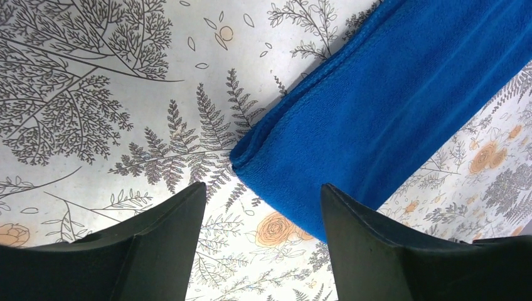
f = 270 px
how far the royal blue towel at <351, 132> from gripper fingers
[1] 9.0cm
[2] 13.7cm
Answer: 1
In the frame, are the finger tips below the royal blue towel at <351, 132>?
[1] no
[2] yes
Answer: 2
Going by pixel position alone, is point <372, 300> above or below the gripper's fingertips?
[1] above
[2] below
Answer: 2
